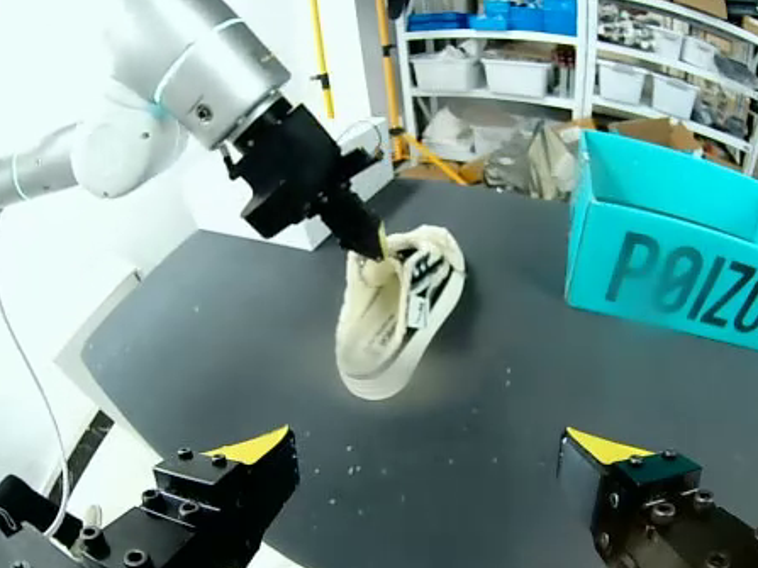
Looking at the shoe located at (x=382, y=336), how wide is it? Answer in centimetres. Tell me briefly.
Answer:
Around 12.0cm across.
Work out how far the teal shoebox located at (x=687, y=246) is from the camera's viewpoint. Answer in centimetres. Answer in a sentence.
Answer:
It's about 31.7cm away.
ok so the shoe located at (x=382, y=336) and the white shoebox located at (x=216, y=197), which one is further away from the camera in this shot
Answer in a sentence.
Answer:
The white shoebox is further away.
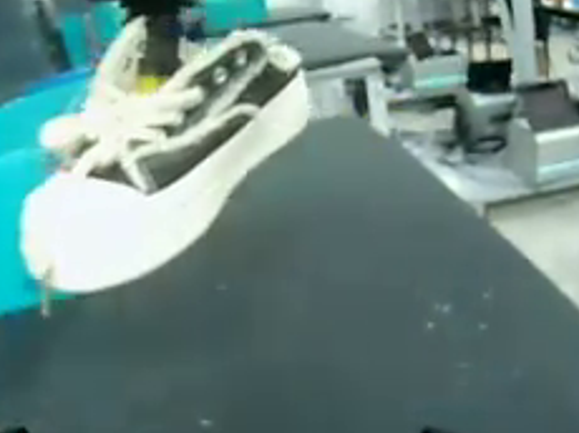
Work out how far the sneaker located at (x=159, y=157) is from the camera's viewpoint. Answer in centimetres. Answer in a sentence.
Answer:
It's about 28.4cm away.
